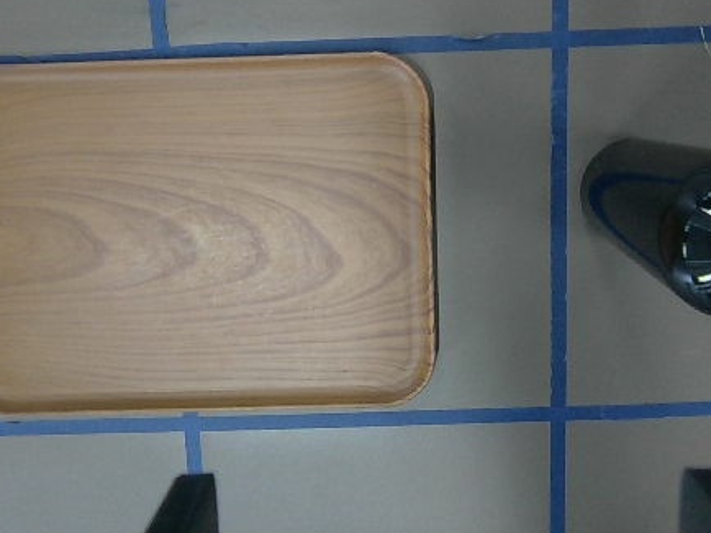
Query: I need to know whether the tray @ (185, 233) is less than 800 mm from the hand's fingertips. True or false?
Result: true
